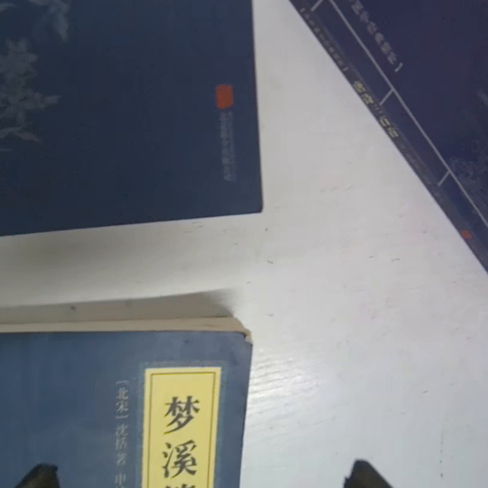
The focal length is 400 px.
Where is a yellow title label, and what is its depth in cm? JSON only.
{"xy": [181, 391], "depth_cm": 16.6}
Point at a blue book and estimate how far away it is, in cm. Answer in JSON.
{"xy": [110, 401], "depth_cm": 16.0}
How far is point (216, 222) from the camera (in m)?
0.173
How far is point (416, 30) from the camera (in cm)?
18.7
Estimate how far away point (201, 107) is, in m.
0.151
